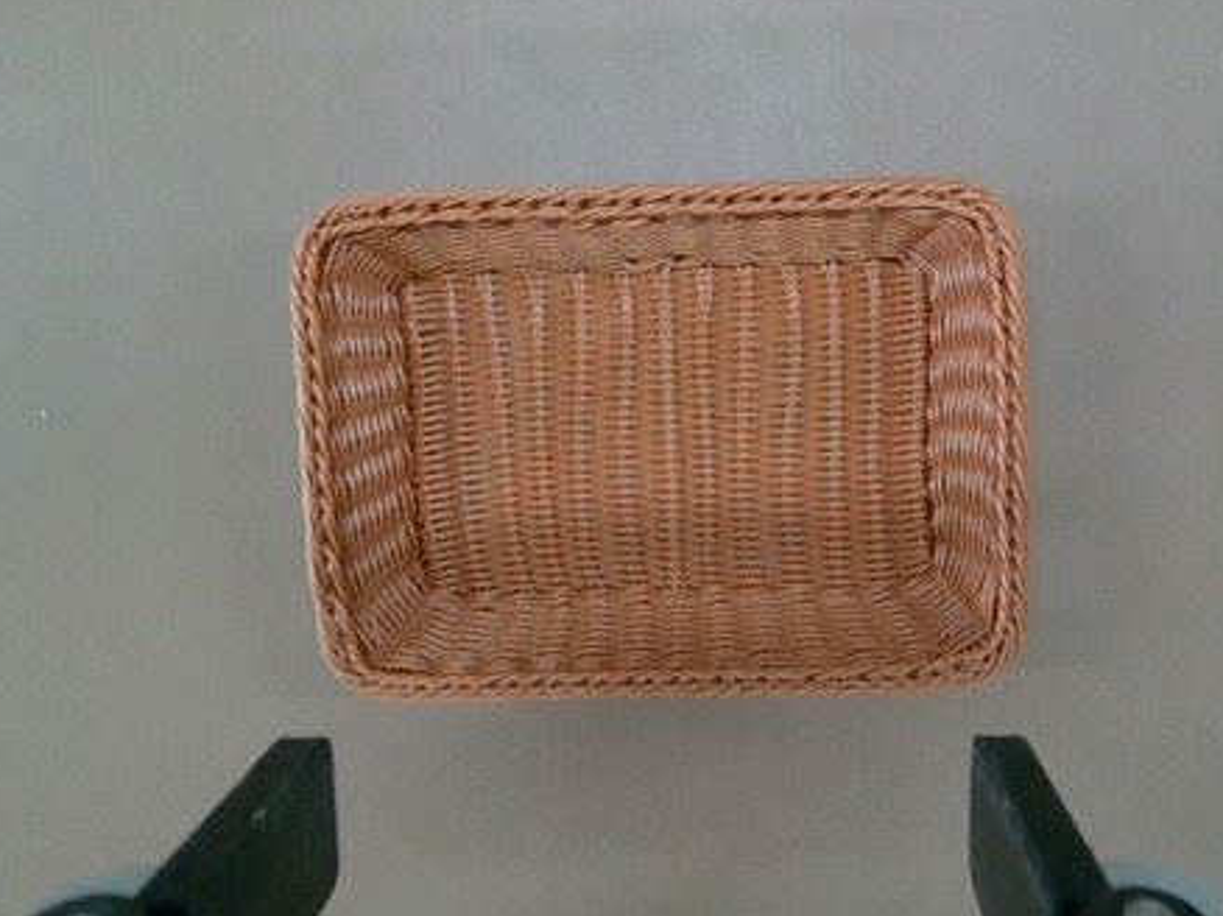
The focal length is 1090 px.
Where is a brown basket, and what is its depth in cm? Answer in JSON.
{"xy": [649, 439], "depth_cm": 56.8}
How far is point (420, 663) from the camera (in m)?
0.536
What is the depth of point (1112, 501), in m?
0.571
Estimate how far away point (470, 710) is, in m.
0.585
